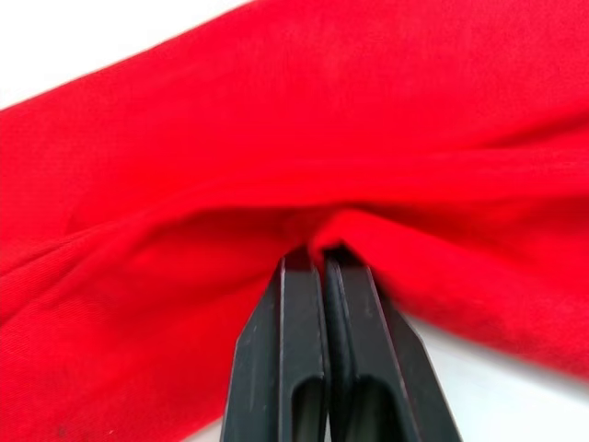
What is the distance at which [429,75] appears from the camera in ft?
0.332

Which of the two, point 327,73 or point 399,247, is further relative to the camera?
point 327,73

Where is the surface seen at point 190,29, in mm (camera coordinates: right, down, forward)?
(-37, -67, 126)

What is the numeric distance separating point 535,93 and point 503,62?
13 mm

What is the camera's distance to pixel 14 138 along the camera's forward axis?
5.04 inches

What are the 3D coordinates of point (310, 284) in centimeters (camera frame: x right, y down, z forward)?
(0.3, 1.2, 6.8)

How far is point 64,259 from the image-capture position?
0.103 m

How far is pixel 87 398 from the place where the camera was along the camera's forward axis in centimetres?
9.4

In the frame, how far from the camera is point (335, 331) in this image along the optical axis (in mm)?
65

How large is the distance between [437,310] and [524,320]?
0.016m

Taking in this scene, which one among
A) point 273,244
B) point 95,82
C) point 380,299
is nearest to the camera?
point 380,299

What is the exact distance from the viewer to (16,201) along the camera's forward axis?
4.66 inches

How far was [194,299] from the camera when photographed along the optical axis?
9.4cm

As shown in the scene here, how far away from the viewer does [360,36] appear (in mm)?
111

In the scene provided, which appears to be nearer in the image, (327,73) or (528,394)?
(528,394)

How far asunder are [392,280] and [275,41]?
0.088 meters

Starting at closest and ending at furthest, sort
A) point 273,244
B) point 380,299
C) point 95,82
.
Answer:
point 380,299
point 273,244
point 95,82

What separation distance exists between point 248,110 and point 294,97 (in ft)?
0.049

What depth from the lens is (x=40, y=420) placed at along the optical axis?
3.67 inches

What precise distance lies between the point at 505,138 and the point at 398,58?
3.9 centimetres

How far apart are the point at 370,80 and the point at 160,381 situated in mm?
101

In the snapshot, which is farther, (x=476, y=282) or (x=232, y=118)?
(x=232, y=118)

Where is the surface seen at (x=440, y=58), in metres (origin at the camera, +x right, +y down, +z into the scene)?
(0.042, -0.046, 0.102)
